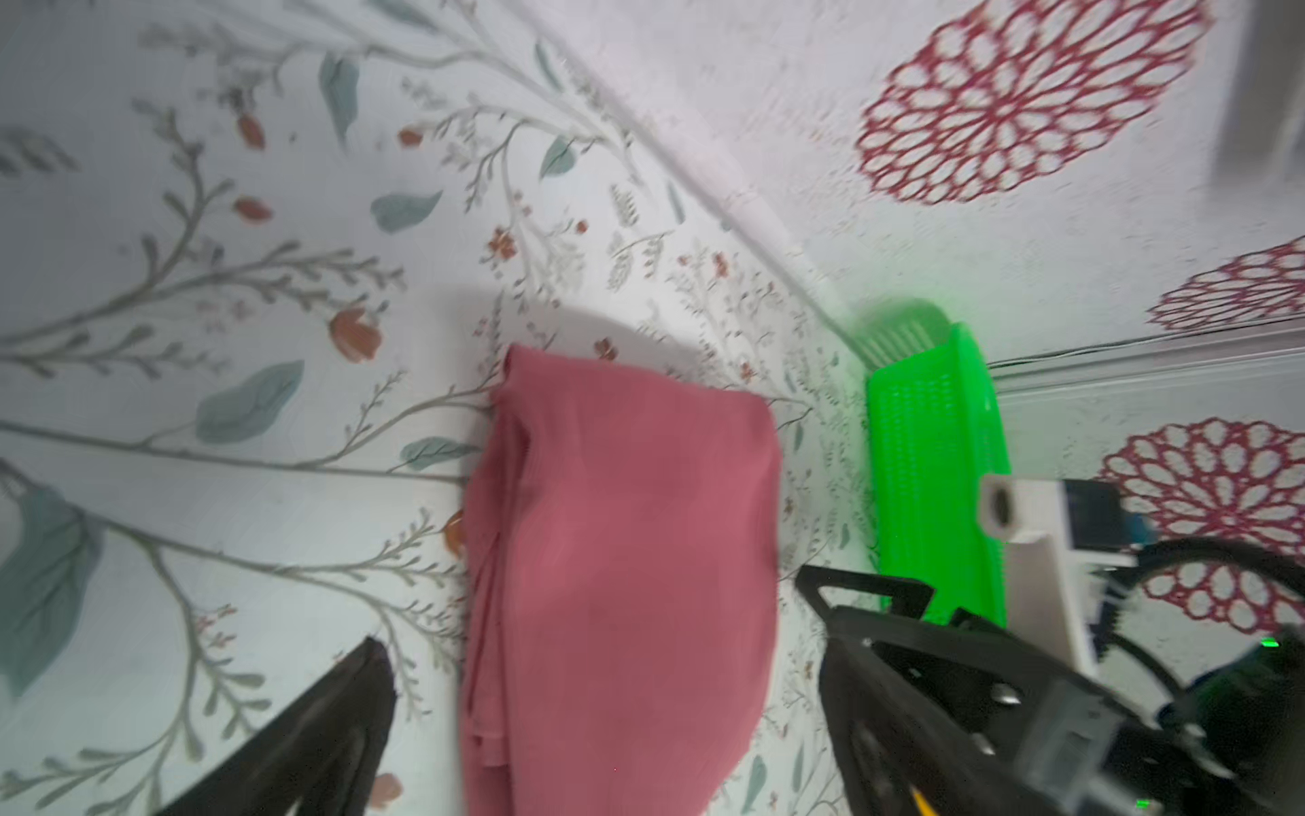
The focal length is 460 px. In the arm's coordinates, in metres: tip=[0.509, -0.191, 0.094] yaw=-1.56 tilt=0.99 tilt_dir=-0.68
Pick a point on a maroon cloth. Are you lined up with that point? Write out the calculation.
Maroon cloth: at (622, 494)
Where the gripper would land if lowered straight down: (454, 610)
Error right in the picture ≈ 0.055 m
Error up in the picture ≈ 0.036 m
Picture right, in the arm's axes = (cos(yaw), sin(yaw)) = (cos(-1.56), sin(-1.56)) = (0.011, -1.000)
Picture up, in the arm's axes = (-sin(yaw), cos(yaw)) = (1.000, 0.011)
Move = error right · picture right + error up · picture up = 0.055 · (0.011, -1.000) + 0.036 · (1.000, 0.011) = (0.037, -0.055) m
New position = tip + move = (0.509, -0.191) + (0.037, -0.055) = (0.546, -0.246) m
Length of the move = √(0.037² + (-0.055)²) = 0.066 m
Lined up (within 0.02 m)? 0.066 ≥ 0.02, so no
